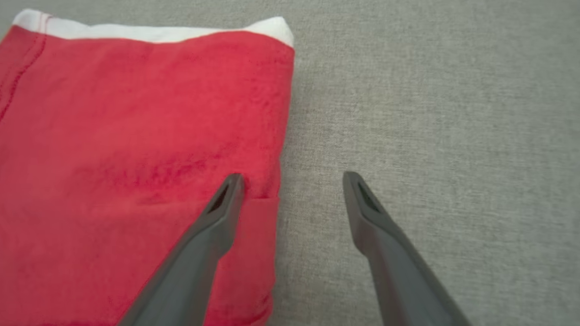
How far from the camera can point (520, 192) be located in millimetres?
118

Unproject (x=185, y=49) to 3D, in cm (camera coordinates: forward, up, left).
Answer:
(11.8, 5.5, 5.0)

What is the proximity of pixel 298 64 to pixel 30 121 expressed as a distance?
14.6cm

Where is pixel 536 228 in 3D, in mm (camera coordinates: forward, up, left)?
(112, -30, -111)

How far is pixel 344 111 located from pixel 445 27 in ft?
0.302

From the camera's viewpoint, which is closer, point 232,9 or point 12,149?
point 12,149

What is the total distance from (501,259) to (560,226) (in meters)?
0.033

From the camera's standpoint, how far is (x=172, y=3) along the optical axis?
210 mm

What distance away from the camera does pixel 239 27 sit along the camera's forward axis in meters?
0.182

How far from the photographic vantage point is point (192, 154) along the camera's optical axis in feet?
0.348

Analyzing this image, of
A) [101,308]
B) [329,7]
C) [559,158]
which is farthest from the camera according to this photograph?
[329,7]

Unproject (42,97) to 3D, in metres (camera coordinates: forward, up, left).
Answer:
(0.115, 0.032, 0.122)

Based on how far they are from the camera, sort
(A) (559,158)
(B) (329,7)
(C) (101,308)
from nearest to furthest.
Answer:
(C) (101,308), (A) (559,158), (B) (329,7)

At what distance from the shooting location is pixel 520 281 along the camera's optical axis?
10.6 centimetres

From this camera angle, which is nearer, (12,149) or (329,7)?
(12,149)

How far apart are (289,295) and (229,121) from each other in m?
0.083

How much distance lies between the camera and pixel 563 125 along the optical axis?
12.8 cm

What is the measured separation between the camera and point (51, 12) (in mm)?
235

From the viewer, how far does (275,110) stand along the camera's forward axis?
0.113 meters

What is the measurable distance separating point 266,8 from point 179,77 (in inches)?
4.43

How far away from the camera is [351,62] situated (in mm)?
157

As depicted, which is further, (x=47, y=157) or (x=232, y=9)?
(x=232, y=9)

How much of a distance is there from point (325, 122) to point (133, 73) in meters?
0.101
